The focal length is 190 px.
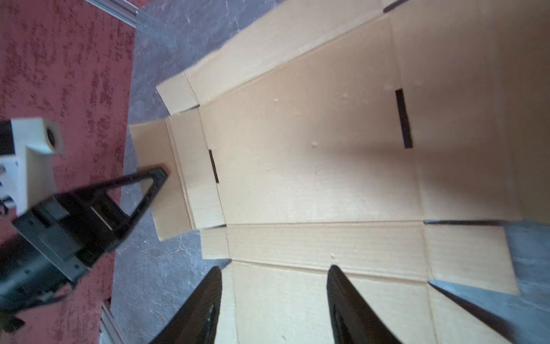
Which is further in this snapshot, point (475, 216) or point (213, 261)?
point (213, 261)

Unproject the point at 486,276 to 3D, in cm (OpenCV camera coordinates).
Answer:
(13.6, 6.5, 12.1)

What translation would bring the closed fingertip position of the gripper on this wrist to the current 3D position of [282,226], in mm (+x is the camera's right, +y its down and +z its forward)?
(12, 6, 103)

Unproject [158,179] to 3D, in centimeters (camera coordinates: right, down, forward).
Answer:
(-13.1, 1.3, 22.4)

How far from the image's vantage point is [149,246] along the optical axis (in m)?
0.387

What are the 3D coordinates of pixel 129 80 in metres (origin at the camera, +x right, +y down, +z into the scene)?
(-0.395, -0.226, 0.536)

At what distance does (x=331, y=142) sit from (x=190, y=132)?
167mm

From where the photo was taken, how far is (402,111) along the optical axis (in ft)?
0.466

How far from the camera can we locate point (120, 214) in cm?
20.6

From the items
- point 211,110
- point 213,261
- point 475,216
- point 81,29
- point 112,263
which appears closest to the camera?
point 475,216

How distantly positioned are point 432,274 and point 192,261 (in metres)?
0.298

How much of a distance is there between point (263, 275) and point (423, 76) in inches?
8.56

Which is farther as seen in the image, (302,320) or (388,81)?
(302,320)

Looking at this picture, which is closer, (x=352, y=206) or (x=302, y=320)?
(x=352, y=206)

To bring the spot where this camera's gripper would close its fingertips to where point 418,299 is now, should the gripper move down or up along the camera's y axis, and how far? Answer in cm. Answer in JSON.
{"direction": "down", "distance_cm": 4.0}

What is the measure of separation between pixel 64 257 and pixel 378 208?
26.3 centimetres

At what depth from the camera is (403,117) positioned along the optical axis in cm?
14.2

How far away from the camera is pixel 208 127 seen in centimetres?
23.0

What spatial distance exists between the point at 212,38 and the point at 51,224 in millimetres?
282

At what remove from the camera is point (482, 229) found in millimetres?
123

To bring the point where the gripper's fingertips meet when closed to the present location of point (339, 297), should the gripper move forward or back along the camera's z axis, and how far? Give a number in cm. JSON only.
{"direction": "back", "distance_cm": 1.7}

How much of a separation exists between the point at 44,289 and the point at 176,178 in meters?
0.139

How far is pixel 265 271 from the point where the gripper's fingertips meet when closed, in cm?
12.7

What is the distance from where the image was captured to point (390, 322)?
148 mm

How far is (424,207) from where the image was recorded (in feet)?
0.455

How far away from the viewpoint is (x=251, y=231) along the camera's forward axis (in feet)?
0.726

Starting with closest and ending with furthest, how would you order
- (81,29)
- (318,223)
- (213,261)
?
(318,223) → (213,261) → (81,29)
